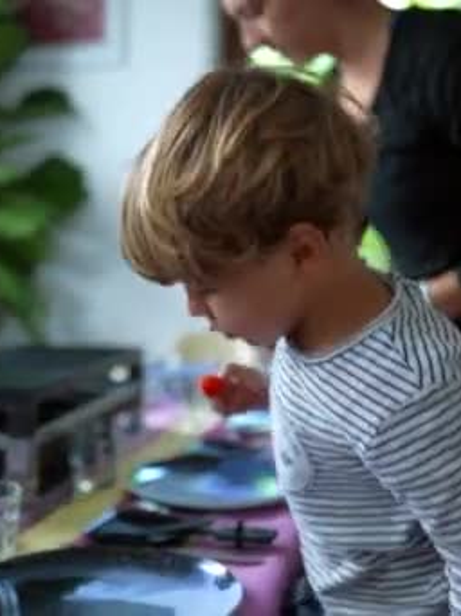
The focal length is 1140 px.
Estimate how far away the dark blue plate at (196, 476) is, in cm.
154.9
